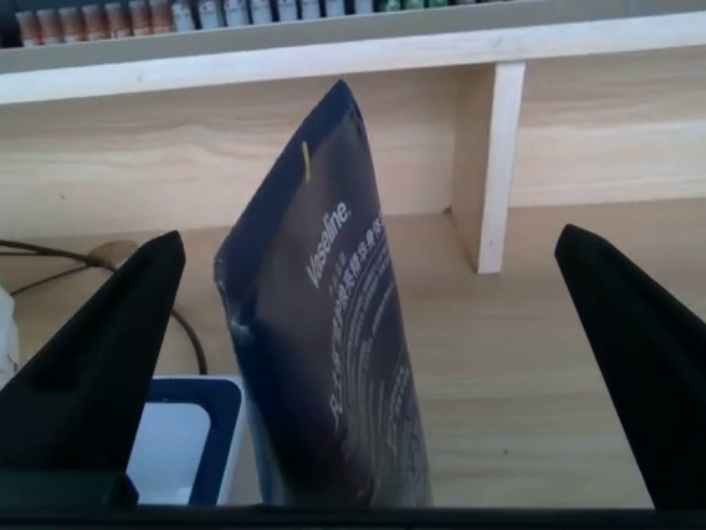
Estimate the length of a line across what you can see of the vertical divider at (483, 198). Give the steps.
Real size ~ 15.4 cm
Edge pixels: (479, 273), (491, 65)
Size in pixels = sqrt((491 - 479)**2 + (273 - 65)**2) = 208 px
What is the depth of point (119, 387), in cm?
8.3
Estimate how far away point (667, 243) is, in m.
0.398
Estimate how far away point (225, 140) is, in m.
0.435
